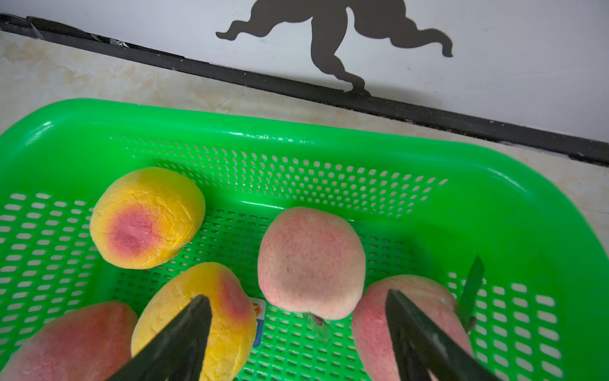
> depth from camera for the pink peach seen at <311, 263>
13.6 centimetres.
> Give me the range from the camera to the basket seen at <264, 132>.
13.2 centimetres.
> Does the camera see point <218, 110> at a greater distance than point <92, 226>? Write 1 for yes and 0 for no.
1
